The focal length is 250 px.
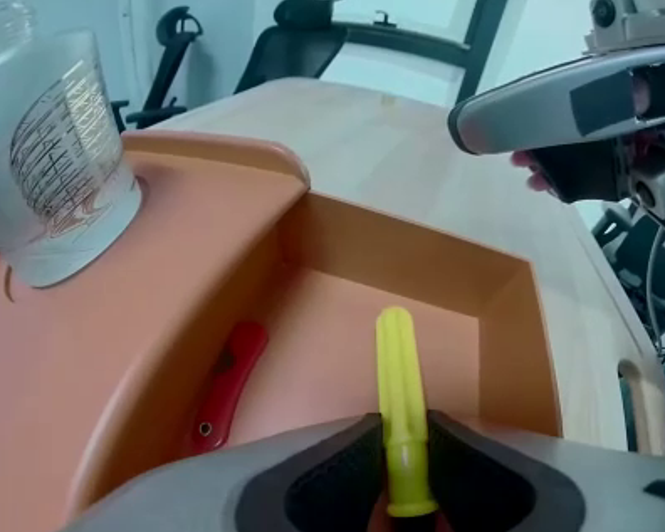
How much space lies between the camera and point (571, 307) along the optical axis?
148 millimetres

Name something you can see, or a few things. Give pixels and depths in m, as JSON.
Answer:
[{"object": "screwdriver", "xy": [398, 373], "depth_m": 0.104}, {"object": "box", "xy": [514, 338], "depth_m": 0.095}]

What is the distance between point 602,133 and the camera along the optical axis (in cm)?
6.0

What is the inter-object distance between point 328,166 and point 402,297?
7.31 inches

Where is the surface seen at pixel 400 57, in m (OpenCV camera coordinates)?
(0.262, -0.986, 0.993)

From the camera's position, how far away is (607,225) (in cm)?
41.3

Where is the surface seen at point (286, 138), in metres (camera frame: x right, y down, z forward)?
(-0.066, -0.170, 0.332)

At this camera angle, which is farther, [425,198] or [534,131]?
[425,198]

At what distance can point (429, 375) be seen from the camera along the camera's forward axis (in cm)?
11.9

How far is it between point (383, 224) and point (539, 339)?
0.286 ft

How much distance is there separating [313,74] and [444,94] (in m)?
0.639

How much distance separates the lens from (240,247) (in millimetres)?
88

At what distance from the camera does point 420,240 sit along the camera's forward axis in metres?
0.117

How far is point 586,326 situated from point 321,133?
1.269ft

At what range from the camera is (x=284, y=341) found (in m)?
0.131

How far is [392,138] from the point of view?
1.173 ft

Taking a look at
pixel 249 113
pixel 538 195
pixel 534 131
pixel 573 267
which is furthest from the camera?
pixel 249 113

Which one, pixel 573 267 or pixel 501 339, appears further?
pixel 573 267
